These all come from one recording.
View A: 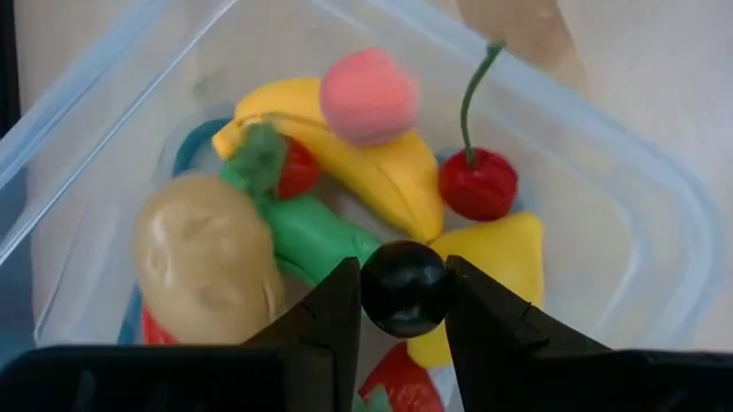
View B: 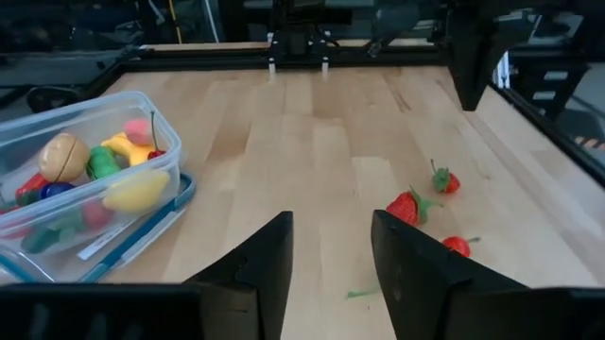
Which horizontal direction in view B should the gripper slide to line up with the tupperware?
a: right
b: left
b
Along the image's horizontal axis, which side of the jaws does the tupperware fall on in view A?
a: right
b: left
b
